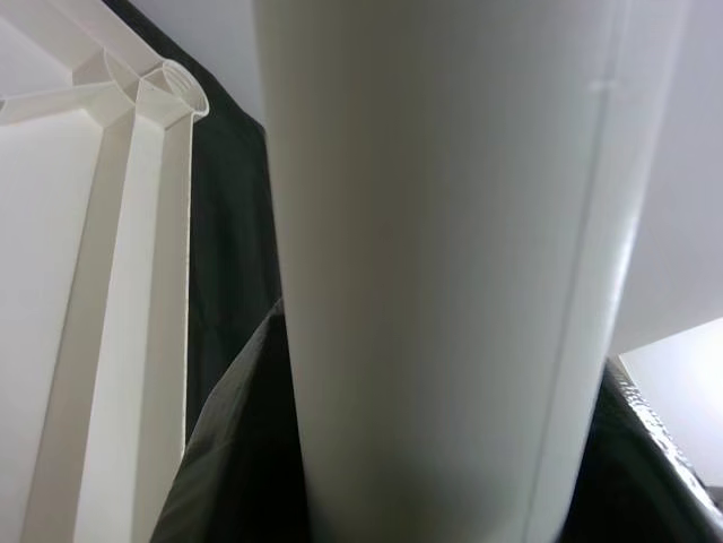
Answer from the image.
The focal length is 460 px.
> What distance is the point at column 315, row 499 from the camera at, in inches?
Looks like 2.4 inches.
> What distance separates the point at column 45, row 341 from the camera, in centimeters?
The depth is 24.8 centimeters.
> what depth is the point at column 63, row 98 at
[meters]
It's about 0.332 meters away.
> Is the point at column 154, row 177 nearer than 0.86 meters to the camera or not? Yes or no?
yes
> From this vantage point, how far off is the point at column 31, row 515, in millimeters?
I'd say 202 millimeters.
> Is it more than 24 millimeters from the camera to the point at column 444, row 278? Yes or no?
yes
